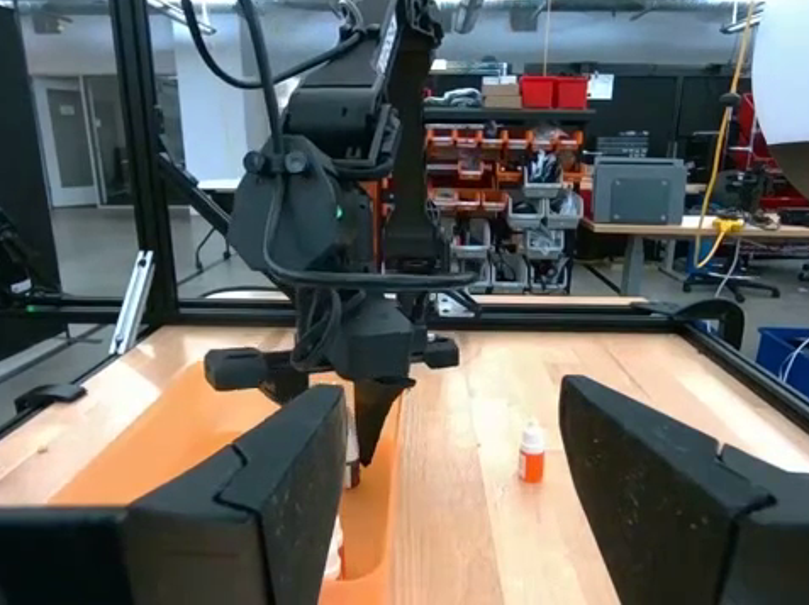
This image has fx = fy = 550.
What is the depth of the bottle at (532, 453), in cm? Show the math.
True size ≈ 4.6 cm
Endpoints: (530, 482), (535, 421)
Apparent size = √((535 - 530)² + (482 - 421)²) = 61 px
Depth = focal length × true size / apparent size = 550 × 4.6 / 61 = 41.5 cm
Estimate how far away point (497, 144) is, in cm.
223.7
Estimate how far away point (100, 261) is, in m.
3.543
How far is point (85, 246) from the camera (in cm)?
382.5
